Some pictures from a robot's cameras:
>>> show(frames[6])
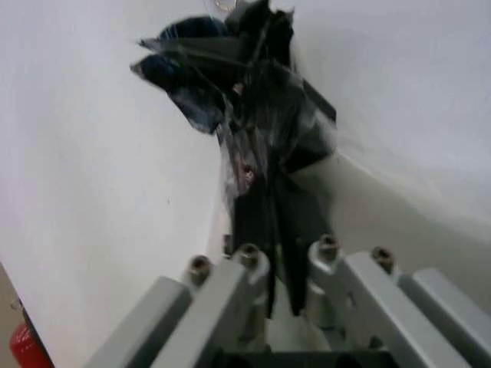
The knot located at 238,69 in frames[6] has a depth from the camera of 110 mm.
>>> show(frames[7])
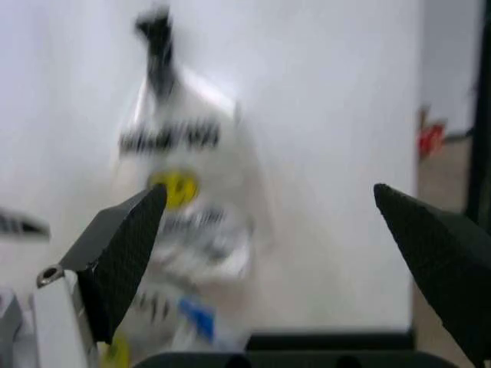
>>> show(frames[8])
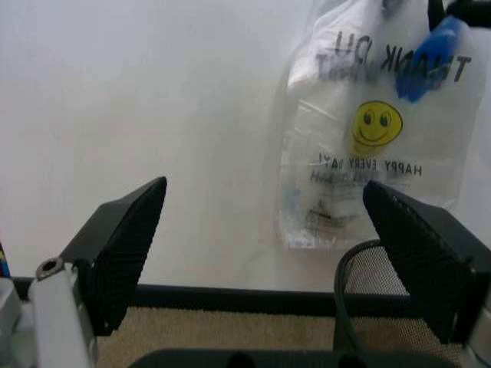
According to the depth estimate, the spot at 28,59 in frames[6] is 296 mm from the camera.
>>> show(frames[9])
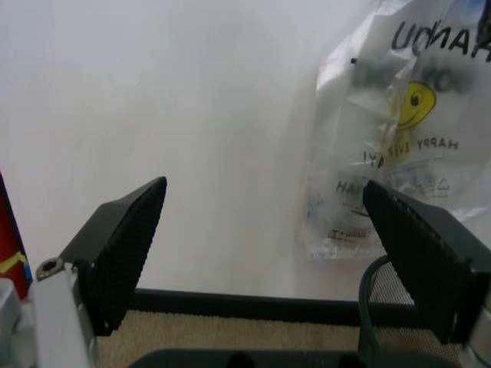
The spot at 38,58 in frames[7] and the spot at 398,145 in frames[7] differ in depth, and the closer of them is the spot at 398,145 in frames[7].
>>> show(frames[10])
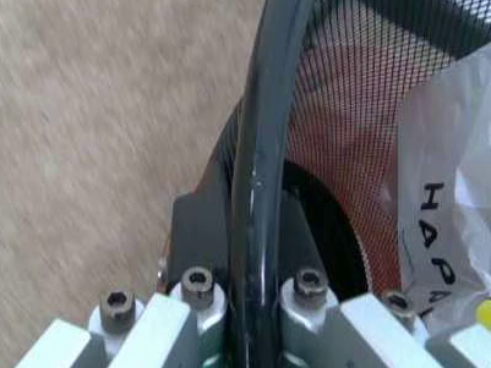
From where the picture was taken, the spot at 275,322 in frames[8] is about 607 mm away.
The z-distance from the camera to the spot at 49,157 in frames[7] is 630 mm.
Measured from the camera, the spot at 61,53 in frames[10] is 356 mm away.
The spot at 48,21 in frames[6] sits 258 mm from the camera.
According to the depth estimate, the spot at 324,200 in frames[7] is 546 mm from the camera.
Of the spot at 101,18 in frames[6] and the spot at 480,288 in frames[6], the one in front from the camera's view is the spot at 480,288 in frames[6].
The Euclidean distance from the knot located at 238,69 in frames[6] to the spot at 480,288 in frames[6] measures 136 mm.
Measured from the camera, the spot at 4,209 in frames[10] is 318 mm away.
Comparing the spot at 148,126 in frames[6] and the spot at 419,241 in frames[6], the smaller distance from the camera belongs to the spot at 419,241 in frames[6].
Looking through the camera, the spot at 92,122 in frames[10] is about 357 mm away.
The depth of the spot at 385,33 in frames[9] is 385 mm.
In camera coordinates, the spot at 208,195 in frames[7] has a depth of 554 mm.
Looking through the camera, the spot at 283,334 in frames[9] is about 590 mm away.
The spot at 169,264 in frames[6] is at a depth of 271 mm.
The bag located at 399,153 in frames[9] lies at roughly 446 mm from the camera.
